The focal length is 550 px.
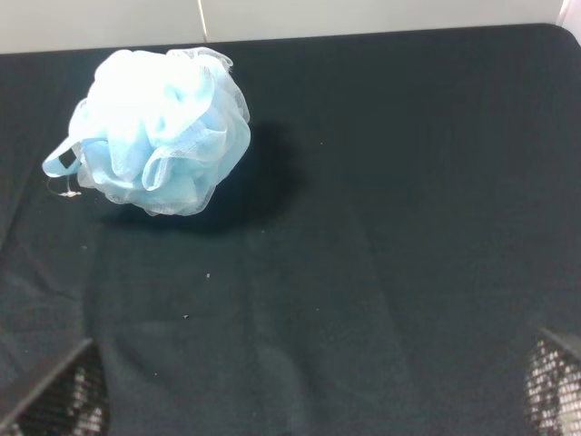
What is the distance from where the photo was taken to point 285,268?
433 mm

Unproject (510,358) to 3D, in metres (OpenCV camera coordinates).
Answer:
(0.149, 0.095, 0.380)

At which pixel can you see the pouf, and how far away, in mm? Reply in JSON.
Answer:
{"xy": [159, 130], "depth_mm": 410}

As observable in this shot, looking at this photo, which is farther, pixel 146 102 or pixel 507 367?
pixel 146 102

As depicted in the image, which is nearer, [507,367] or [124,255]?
[507,367]

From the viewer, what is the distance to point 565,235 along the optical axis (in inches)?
17.44

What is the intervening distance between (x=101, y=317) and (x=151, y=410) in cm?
8.5

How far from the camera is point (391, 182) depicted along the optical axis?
0.487 meters

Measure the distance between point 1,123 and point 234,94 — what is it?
261 millimetres

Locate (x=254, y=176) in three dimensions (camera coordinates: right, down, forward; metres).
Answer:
(-0.034, -0.038, 0.498)

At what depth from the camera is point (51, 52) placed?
0.632 meters

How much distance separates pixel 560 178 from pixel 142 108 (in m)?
0.352

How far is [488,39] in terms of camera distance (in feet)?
2.005

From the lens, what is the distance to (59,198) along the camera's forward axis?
1.601ft

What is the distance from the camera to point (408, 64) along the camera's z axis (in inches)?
23.31

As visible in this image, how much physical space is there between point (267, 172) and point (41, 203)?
0.198 m

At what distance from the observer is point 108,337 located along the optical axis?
39.9 centimetres

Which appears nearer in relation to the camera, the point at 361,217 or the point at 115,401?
the point at 115,401
